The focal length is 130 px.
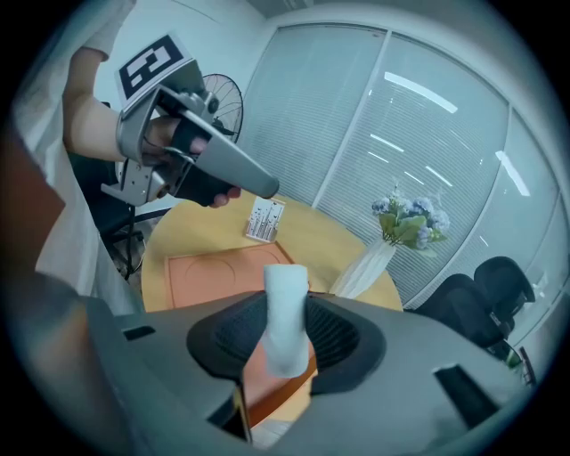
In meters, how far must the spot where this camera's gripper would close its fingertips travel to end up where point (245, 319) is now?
0.039

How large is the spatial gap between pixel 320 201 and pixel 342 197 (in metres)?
0.166

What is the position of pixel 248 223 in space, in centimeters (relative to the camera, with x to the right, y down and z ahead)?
(-11.6, -0.9, 41.8)

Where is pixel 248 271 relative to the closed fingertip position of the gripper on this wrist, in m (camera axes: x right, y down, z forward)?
(-0.064, 0.033, 0.135)

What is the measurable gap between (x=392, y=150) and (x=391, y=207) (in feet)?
2.561

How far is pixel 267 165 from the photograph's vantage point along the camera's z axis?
1111 millimetres

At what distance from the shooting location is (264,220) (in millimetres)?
421

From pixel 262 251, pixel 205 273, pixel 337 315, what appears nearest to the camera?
pixel 337 315

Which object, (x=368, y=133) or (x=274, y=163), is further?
(x=274, y=163)

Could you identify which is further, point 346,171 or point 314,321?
point 346,171

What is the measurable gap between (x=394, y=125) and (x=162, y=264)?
1249 millimetres

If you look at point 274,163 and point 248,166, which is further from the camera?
point 274,163

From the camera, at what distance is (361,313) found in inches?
2.42

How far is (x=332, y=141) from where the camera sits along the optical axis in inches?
31.90

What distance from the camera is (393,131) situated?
1.979 ft

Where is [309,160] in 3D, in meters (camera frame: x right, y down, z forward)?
(0.177, -0.483, 0.930)

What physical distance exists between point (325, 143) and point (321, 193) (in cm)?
35.9

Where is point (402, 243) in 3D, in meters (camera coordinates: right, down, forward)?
(0.227, 0.035, 0.213)

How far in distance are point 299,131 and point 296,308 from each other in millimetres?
1124

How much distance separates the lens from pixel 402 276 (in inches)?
31.24

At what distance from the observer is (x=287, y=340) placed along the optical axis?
0.316 feet

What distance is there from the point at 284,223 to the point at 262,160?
0.796 m

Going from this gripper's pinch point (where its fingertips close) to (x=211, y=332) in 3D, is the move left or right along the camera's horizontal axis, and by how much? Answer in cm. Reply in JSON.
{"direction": "left", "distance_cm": 2.5}

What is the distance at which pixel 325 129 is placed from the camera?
80.8 centimetres

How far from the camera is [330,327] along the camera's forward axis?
6.8 centimetres

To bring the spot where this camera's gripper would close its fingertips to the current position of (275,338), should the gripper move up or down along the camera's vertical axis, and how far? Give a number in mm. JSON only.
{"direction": "down", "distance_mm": 46}

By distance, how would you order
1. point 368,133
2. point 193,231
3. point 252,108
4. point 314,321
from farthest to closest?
point 252,108, point 368,133, point 193,231, point 314,321
